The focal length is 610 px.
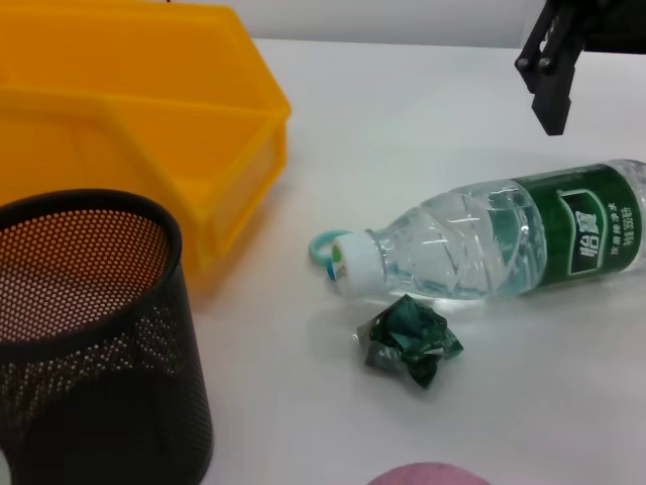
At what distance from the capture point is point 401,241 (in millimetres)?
300

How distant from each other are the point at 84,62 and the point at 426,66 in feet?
1.113

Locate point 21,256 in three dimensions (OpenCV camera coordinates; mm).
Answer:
(-110, 4, 233)

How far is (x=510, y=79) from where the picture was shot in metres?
0.581

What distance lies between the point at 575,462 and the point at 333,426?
0.326ft

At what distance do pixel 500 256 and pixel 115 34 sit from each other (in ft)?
0.901

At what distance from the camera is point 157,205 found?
22.3 cm

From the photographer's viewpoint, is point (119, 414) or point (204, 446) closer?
point (119, 414)

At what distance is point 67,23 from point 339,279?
0.251 metres

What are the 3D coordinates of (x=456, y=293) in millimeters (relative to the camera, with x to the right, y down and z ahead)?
(69, 24, 302)

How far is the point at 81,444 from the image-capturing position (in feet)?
0.669

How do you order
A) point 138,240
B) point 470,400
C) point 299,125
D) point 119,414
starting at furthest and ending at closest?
point 299,125 > point 470,400 > point 138,240 > point 119,414

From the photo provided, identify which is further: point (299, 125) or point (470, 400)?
point (299, 125)

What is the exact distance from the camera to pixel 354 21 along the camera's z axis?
0.705m

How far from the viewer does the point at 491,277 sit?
299 millimetres

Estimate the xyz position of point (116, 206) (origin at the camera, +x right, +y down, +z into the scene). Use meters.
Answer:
(-0.075, -0.014, 0.232)

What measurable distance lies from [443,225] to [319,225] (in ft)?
0.361

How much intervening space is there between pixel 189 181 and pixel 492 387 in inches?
9.98

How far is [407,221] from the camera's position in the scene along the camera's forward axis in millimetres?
307

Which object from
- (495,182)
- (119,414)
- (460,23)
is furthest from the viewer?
(460,23)

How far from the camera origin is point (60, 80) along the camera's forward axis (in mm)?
425

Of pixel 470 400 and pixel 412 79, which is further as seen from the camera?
pixel 412 79

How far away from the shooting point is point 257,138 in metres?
0.362
